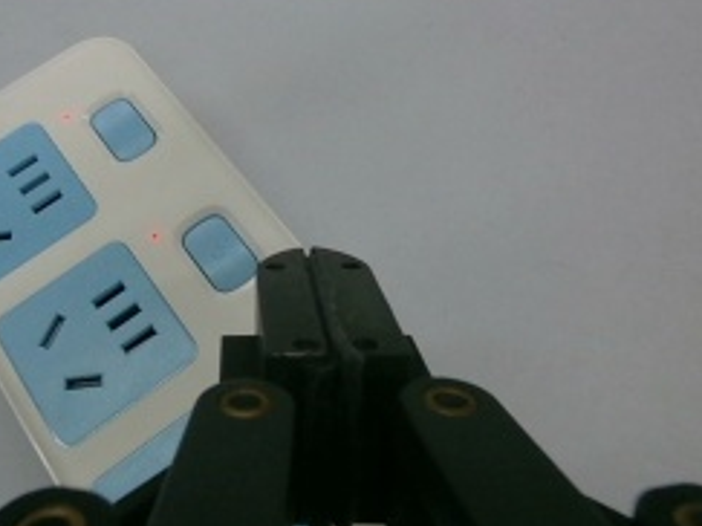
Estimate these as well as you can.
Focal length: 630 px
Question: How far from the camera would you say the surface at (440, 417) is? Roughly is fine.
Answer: Roughly 3 inches from the viewpoint.

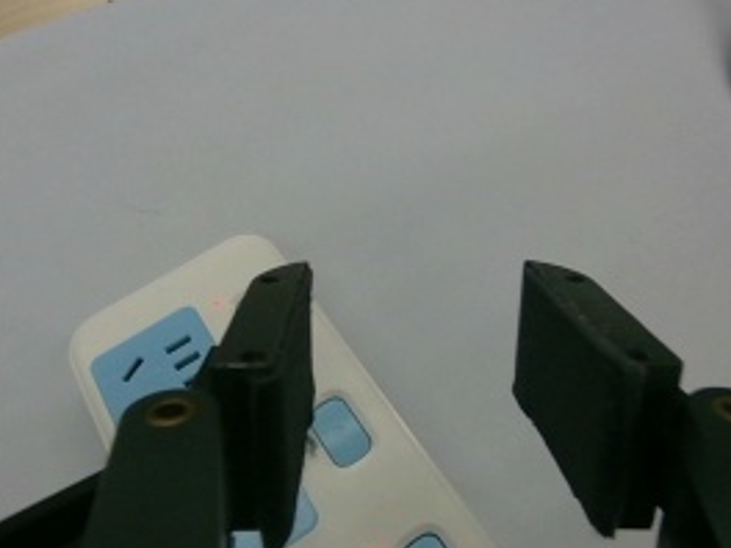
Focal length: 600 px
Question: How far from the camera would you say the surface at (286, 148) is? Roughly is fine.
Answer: Roughly 10 inches from the viewpoint.

